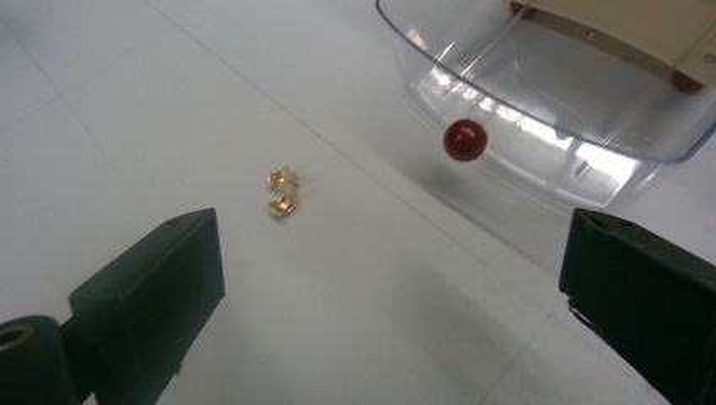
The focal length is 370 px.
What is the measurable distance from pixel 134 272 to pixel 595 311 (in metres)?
0.095

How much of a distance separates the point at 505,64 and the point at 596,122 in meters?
0.057

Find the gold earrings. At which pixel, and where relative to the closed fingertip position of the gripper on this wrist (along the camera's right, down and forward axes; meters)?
(284, 205), offset (-0.044, -0.005, 0.064)

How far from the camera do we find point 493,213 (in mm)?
163

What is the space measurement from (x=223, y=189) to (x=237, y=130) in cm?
3.9

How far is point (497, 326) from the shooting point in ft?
0.461

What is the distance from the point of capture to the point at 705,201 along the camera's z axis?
15.3 cm

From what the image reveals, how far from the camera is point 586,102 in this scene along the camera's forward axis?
18.5 cm

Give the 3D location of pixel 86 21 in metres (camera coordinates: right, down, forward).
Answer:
(-0.213, -0.143, 0.287)

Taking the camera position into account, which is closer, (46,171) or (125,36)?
(46,171)

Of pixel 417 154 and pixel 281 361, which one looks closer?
pixel 281 361

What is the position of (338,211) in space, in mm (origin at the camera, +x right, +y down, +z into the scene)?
(-9, 5, 174)

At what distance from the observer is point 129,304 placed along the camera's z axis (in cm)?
6.0

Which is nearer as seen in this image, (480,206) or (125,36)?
(480,206)

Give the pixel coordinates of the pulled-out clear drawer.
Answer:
(549, 93)

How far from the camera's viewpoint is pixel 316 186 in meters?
0.183

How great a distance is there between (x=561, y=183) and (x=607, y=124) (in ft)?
0.141

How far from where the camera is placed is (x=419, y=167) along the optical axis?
7.06 inches

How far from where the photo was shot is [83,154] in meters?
0.217
